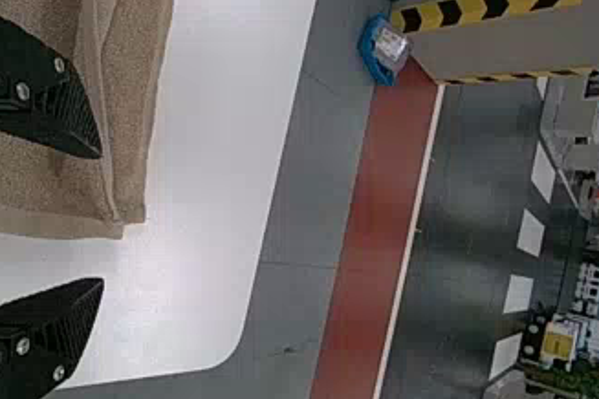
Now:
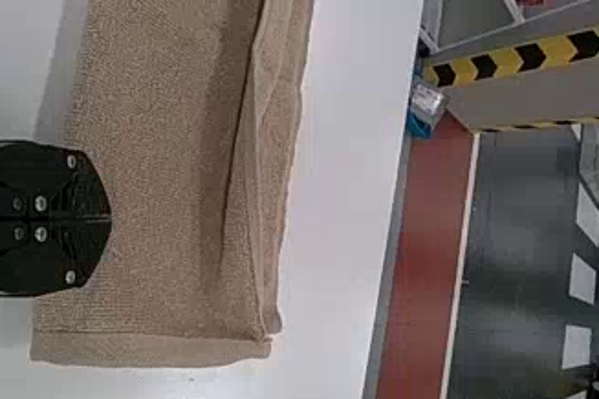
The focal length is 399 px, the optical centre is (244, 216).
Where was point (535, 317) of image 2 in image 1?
[483, 266]
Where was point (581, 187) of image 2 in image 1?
[539, 145]
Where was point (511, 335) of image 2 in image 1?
[459, 282]
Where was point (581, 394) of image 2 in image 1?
[518, 335]
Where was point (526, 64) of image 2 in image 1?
[489, 12]
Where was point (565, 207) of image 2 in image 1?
[521, 163]
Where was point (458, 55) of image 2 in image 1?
[426, 0]
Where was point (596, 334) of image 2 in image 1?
[537, 283]
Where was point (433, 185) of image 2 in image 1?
[393, 134]
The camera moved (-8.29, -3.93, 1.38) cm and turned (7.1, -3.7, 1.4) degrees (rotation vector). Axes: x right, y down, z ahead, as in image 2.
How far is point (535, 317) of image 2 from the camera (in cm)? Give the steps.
Match in image 1: (483, 266)
Lens distortion: small
Without the rotation = (483, 266) rotated by (-7.1, 3.7, -1.4) degrees = (528, 314)
Disparity in x = 528 - 535 = -7 px, too small to triangulate
Estimated depth: about 412.6 cm
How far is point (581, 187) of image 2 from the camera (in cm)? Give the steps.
Match in image 1: (539, 145)
Lens distortion: small
Without the rotation = (539, 145) rotated by (-7.1, 3.7, -1.4) degrees = (574, 185)
Disparity in x = 574 - 581 = -7 px, too small to triangulate
Estimated depth: about 547.2 cm
